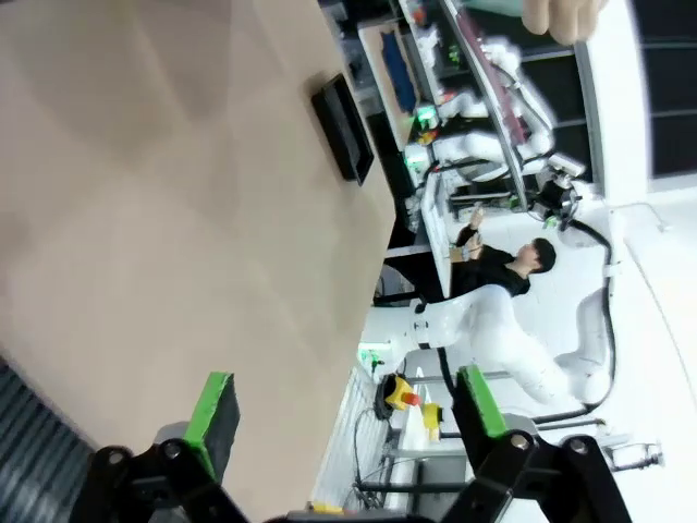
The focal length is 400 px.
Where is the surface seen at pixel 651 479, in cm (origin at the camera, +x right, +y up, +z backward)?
(184.5, -129.0, -162.1)

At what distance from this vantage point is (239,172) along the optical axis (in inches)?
16.15

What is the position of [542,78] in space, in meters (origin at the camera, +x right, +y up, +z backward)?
(2.099, 2.028, -3.563)

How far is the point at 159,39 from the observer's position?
0.304m

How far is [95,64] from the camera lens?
23.7 centimetres

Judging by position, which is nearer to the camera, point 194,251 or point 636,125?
point 194,251

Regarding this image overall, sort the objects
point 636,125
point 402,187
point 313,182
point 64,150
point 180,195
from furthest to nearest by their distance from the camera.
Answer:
1. point 636,125
2. point 402,187
3. point 313,182
4. point 180,195
5. point 64,150

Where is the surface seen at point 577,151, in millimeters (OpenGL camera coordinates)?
(2533, 1272, -3725)

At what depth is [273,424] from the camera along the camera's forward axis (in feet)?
1.317

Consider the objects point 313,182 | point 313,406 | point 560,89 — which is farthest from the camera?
point 560,89

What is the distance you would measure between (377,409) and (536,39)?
418.2 cm

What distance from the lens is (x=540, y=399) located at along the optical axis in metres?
0.894

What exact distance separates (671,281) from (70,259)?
12.023ft

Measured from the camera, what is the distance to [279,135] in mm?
501

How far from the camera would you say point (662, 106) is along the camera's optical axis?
113.16 inches

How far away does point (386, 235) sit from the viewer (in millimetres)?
872

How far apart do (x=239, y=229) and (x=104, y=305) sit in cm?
18.2

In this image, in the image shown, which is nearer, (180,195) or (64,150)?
(64,150)

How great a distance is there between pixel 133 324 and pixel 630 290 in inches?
134.19

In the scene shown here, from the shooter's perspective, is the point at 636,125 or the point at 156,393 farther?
the point at 636,125

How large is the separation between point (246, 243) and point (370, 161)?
422mm

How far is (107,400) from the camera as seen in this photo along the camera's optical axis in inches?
9.00

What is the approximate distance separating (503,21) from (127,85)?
443.5 centimetres
